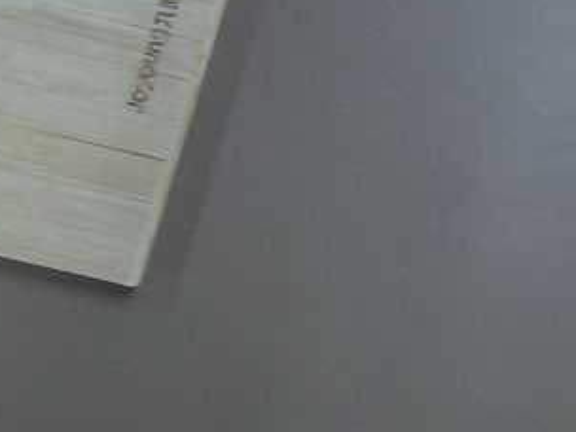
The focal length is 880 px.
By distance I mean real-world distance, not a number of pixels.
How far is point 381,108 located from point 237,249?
108 mm

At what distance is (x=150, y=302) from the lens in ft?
1.48

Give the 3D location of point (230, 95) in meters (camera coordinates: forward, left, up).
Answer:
(0.480, 0.030, 0.064)

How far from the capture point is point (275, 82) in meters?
0.48

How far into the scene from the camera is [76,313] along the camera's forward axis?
453mm

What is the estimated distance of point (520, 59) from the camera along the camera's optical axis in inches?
18.71

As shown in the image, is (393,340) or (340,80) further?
(340,80)

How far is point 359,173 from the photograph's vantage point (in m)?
0.46

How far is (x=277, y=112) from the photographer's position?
47.5 centimetres

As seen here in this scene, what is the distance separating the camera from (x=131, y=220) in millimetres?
449

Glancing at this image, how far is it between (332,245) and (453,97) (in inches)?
4.13

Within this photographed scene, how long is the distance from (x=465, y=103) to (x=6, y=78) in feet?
0.78

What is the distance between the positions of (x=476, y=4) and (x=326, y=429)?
245mm

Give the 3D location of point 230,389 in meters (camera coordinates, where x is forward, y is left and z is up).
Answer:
(0.437, 0.029, -0.086)

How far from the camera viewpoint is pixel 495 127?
46.5 cm

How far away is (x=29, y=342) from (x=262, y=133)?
0.16 m

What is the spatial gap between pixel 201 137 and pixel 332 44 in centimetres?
8.7

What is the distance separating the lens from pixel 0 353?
0.45 meters

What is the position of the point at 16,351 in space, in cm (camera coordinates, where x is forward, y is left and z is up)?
(45.0, 13.3, -6.8)

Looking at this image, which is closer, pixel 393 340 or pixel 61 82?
pixel 393 340

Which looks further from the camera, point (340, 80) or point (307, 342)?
point (340, 80)
